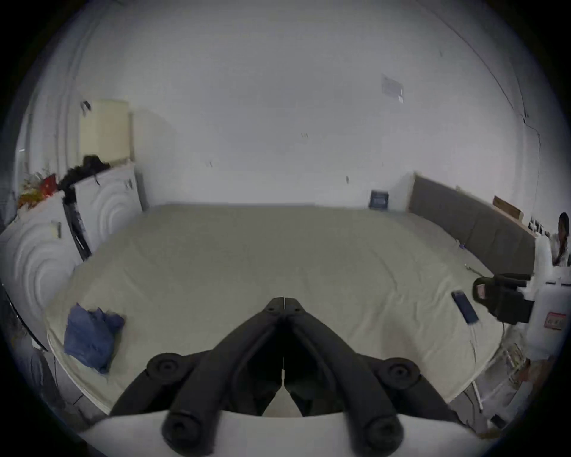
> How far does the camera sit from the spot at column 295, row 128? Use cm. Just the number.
96.7
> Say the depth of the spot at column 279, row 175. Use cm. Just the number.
110.3
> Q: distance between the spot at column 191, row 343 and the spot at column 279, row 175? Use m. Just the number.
1.044
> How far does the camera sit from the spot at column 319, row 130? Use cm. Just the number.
97.6
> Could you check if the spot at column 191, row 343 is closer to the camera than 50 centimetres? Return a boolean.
true
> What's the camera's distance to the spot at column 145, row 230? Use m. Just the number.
0.662
